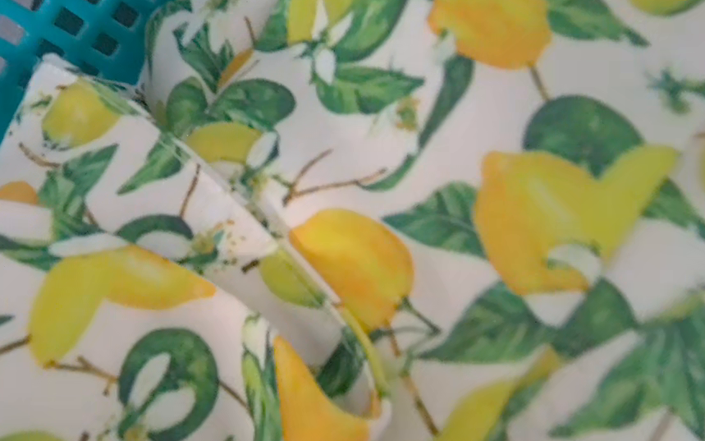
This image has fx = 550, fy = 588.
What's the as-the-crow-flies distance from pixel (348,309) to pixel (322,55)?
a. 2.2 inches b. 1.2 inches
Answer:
a
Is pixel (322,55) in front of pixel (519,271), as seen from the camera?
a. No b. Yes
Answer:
a
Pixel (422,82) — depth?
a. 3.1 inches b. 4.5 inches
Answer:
b
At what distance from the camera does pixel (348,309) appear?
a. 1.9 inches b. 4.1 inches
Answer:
b
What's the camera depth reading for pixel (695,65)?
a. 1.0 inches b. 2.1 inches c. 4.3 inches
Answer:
c
